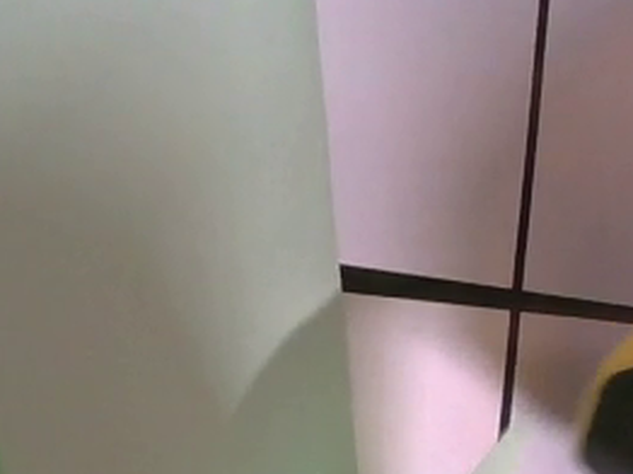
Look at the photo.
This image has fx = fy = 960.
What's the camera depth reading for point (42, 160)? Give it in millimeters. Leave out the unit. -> 101
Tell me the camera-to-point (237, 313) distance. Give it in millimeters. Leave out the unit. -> 123
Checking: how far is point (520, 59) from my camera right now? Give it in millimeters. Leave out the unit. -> 176
